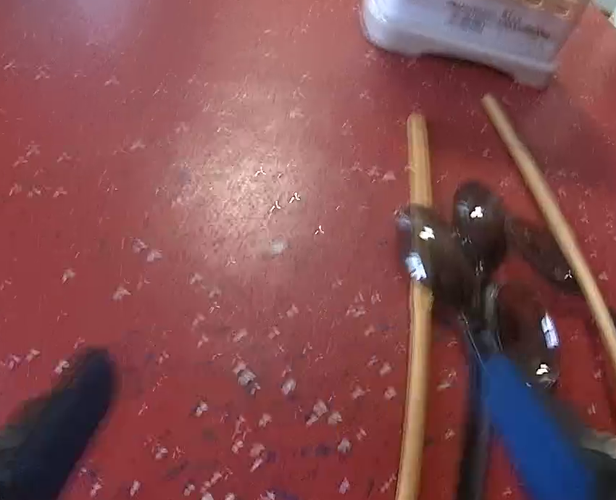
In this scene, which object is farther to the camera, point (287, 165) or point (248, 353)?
point (287, 165)

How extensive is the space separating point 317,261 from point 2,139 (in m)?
0.181

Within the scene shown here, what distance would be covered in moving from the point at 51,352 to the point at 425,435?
0.469ft

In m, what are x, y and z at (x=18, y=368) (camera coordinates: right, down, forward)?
(-0.109, 0.047, 0.140)

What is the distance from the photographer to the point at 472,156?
23.5cm

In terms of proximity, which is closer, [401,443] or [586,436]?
[586,436]

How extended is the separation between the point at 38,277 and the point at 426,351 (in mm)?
160

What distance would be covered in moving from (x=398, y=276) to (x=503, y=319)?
49mm

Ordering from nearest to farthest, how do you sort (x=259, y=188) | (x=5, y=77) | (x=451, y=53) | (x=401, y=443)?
(x=401, y=443) → (x=259, y=188) → (x=5, y=77) → (x=451, y=53)

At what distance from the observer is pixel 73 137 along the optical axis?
0.665ft

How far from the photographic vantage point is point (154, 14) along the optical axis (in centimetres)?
27.3

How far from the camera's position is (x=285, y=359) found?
0.161 m

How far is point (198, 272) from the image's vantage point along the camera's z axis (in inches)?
6.89

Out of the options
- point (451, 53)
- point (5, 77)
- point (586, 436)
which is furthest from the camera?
point (451, 53)

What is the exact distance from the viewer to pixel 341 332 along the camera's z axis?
0.170 m

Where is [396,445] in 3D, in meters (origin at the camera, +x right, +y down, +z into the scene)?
(0.032, 0.071, 0.149)

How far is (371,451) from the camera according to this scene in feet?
0.481

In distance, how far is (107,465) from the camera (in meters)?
0.129

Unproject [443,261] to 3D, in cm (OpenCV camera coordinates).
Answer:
(5.8, 0.5, 18.4)

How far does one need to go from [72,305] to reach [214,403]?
6.8cm

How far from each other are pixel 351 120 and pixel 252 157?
62 mm

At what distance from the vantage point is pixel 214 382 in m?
0.152

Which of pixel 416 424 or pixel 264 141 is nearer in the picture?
pixel 416 424
